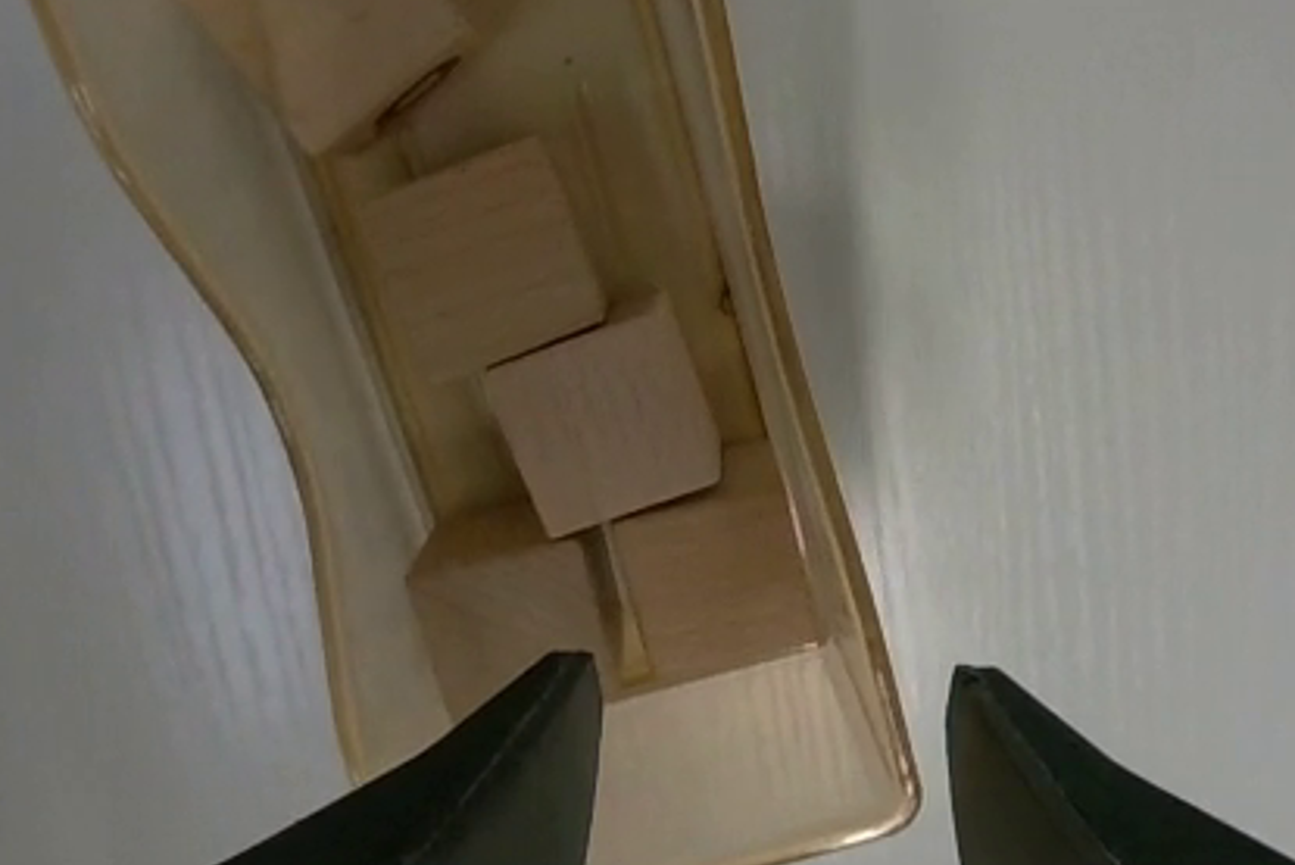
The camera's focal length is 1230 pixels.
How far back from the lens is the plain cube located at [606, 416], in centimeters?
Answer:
~19.5 centimeters.
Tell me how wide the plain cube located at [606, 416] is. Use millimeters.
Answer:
~32 millimeters.
